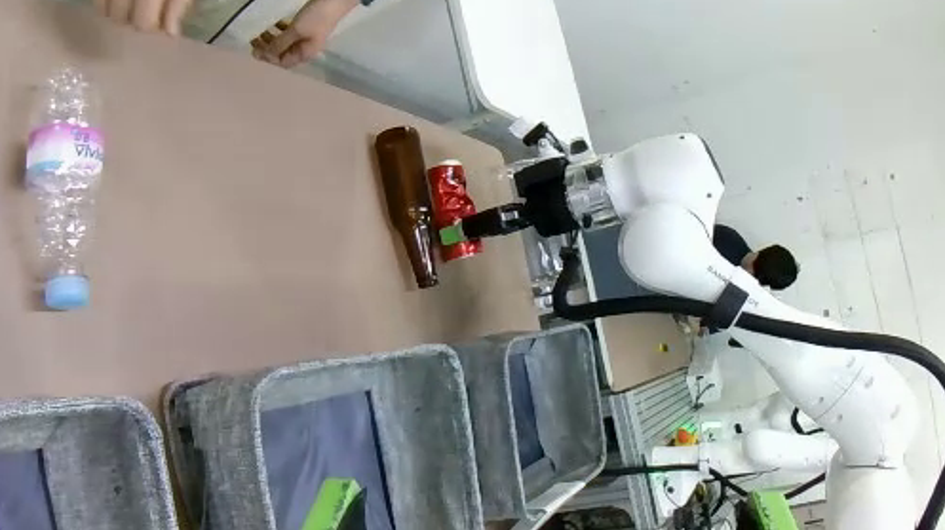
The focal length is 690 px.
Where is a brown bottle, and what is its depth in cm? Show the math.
Position in the image: (400, 154)
Edges: (394, 127), (425, 286)
Span in the image = √((425 − 394)² + (286 − 127)²) = 162 px
Actual span ≈ 19.7 cm
Depth = focal length × actual span ÷ span in the image = 690 × 19.7 ÷ 162 = 83.9 cm
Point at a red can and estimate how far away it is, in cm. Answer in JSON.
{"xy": [445, 177], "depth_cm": 88.2}
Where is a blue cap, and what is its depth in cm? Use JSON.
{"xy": [65, 291], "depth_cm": 39.3}
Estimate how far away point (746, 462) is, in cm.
235.8
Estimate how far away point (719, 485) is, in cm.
234.8
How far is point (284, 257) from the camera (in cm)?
64.6
